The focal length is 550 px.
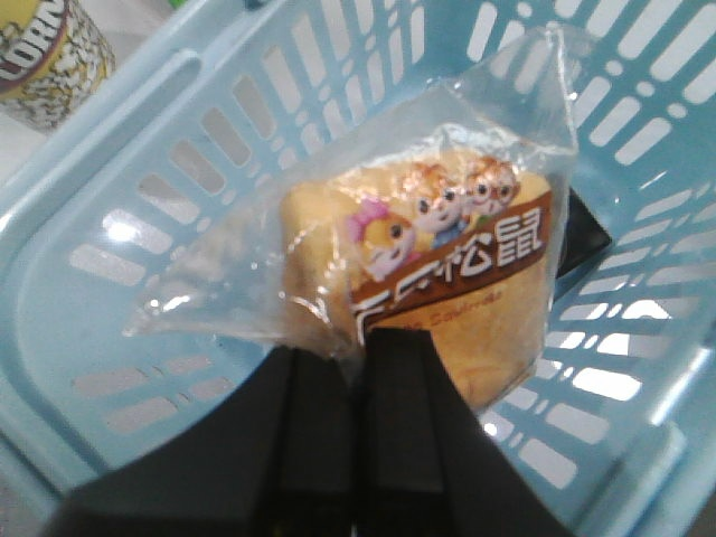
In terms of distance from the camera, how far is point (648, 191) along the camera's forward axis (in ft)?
1.062

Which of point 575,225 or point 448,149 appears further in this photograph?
point 575,225

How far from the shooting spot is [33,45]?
0.316m

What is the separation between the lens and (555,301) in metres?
0.332

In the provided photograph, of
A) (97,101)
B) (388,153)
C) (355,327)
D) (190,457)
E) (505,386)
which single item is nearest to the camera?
(190,457)

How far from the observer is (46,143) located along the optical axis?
192 millimetres

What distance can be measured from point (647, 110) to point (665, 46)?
41 millimetres

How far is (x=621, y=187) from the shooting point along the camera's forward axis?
346mm

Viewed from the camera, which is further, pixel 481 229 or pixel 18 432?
pixel 18 432

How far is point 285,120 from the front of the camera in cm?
28.1

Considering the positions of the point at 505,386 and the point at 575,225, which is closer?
the point at 505,386

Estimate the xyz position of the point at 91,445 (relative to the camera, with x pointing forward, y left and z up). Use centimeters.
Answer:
(18.0, 8.7, -6.6)

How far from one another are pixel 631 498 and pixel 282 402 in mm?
125

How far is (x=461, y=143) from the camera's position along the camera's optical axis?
13.7 cm

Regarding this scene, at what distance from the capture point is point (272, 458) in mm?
73

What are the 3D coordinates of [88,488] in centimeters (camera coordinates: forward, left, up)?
(6.3, 3.1, -2.8)

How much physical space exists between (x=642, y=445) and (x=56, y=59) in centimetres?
36.4

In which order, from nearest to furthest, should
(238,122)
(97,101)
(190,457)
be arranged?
(190,457) < (97,101) < (238,122)

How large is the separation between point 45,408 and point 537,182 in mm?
166

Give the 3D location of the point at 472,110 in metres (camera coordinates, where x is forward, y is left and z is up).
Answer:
(0.152, -0.031, 0.037)

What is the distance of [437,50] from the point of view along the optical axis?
0.361m

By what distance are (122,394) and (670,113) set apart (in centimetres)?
29.0

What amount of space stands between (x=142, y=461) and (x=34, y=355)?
0.153 meters
